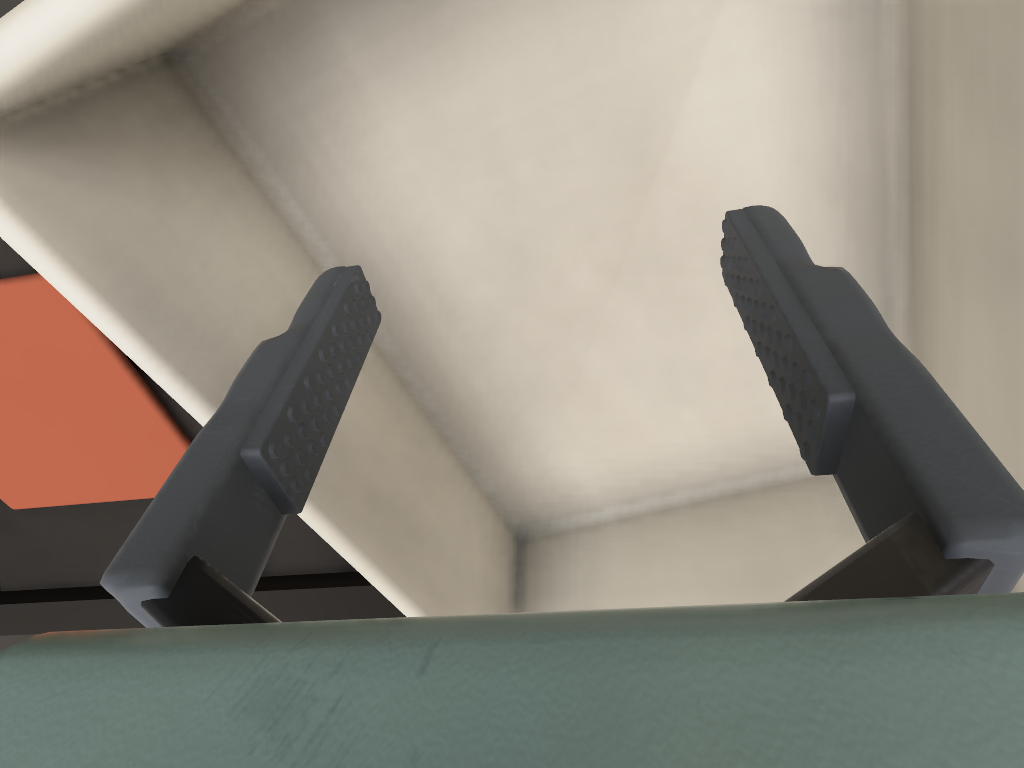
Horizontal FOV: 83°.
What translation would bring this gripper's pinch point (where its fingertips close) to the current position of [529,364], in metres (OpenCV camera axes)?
(0.001, 0.019, 0.097)

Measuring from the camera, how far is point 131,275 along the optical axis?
0.130 m

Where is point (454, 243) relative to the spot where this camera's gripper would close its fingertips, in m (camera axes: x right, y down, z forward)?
(-0.026, -0.022, 0.065)

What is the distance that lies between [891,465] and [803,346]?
0.88 inches

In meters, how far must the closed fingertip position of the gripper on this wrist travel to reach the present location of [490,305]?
0.081

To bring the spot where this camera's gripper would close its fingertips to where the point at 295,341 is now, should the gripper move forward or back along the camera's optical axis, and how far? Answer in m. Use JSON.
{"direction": "back", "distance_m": 0.023}

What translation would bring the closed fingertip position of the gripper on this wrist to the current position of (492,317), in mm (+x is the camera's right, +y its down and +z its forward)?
(-13, 1, 83)

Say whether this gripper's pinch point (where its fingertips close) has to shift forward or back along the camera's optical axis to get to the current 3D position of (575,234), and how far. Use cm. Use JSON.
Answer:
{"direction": "forward", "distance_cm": 6.0}

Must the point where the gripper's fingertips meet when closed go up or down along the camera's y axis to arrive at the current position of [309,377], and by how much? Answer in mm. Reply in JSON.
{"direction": "down", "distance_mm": 25}

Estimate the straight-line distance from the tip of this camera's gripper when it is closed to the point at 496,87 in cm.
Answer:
6.8

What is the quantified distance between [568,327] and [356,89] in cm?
10.5

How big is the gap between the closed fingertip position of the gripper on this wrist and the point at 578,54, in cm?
7.0

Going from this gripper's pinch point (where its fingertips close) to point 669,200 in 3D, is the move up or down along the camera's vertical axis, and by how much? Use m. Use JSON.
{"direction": "up", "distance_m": 0.032}

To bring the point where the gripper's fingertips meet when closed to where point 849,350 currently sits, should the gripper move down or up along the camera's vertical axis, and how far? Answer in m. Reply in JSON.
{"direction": "down", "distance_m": 0.022}

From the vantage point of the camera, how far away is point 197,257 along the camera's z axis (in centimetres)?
15.0

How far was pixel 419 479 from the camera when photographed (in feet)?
0.731

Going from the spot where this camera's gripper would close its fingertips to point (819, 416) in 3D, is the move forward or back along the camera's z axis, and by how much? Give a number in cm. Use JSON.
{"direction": "back", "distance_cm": 5.3}

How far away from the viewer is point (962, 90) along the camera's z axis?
0.132 m

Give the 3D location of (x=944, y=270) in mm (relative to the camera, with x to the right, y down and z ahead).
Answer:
(126, -33, 167)

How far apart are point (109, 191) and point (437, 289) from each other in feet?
0.334
